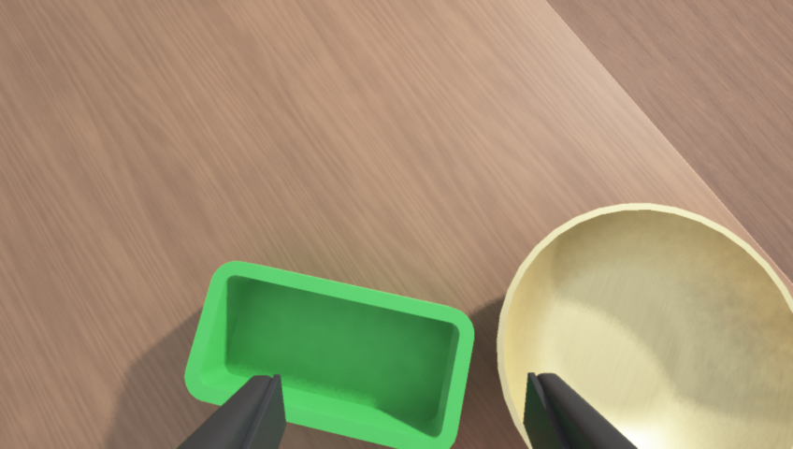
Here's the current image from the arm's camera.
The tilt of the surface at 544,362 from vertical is 60°.
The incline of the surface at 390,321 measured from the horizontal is 0°.
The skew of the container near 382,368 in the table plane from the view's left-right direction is 12°.
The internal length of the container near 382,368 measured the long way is 0.113 metres.
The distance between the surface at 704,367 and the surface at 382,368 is 0.163 metres.
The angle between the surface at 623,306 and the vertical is 90°.
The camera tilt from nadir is 10°.
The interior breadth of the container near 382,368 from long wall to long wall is 0.051 metres.
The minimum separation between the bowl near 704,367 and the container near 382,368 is 0.010 metres.
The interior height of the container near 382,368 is 0.027 metres.
